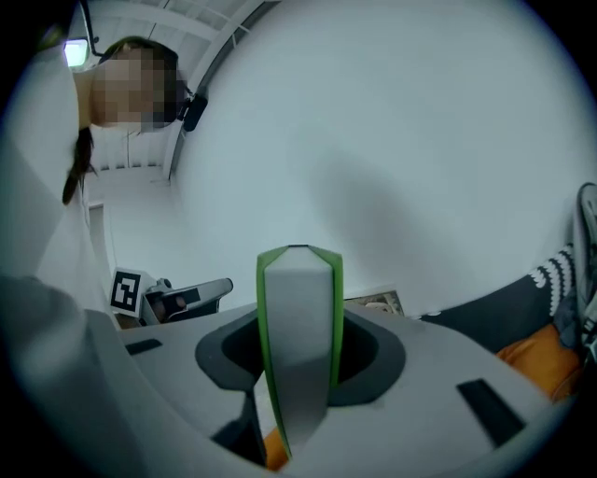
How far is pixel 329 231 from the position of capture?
496mm

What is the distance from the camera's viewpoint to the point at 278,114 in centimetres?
50.5

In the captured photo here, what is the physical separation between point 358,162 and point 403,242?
27.7 cm

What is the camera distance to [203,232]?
1.195 m

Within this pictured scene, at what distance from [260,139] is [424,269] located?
2.748 feet

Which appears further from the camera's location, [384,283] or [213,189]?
[213,189]

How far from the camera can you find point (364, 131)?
13.94 inches

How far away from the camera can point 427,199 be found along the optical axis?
30.3 cm

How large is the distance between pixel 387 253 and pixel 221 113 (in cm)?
130.0

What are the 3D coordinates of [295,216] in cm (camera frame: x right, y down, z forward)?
(-1.8, -8.2, 56.8)

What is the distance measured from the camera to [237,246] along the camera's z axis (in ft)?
2.873

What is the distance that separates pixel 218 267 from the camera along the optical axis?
1150 mm

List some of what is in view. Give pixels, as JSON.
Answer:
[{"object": "book", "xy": [298, 300]}]

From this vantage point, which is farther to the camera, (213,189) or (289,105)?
(213,189)

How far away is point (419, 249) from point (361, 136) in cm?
38.4

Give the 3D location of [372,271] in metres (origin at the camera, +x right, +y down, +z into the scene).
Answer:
(0.244, 0.117, 0.433)

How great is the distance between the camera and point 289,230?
0.598 metres

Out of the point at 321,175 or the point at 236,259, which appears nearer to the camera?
the point at 321,175
